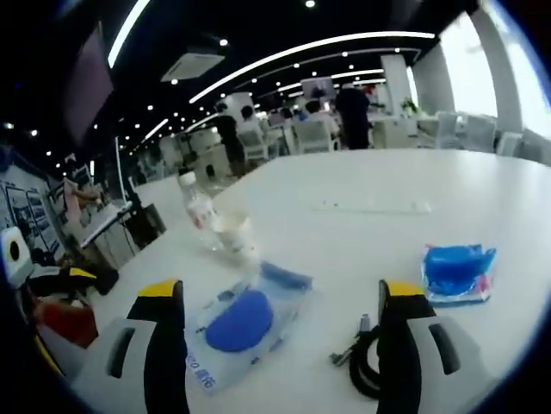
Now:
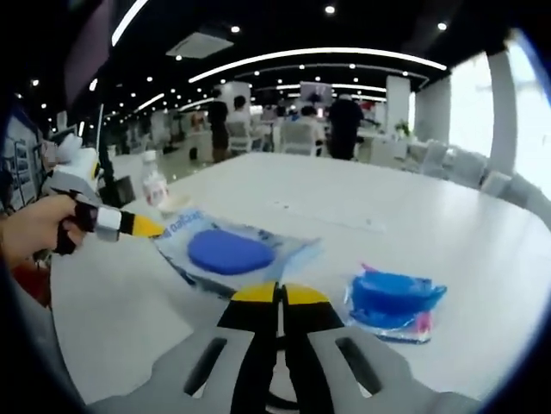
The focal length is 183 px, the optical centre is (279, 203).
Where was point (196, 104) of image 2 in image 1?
[201, 123]
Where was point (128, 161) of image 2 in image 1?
[148, 190]
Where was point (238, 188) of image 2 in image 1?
[278, 195]
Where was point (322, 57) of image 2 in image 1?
[314, 51]
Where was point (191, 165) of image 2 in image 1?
[211, 181]
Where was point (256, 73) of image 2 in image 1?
[254, 81]
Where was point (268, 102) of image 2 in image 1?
[273, 106]
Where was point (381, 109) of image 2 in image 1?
[383, 91]
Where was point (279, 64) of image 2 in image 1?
[274, 67]
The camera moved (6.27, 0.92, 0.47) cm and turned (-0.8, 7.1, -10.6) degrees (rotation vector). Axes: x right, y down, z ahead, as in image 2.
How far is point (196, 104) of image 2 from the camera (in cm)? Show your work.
Same point in image 1: (201, 123)
Lens distortion: too large to triangulate
Depth ≈ 443.5 cm
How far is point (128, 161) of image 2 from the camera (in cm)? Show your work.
Same point in image 1: (148, 190)
Lens distortion: too large to triangulate
Depth ≈ 144.1 cm
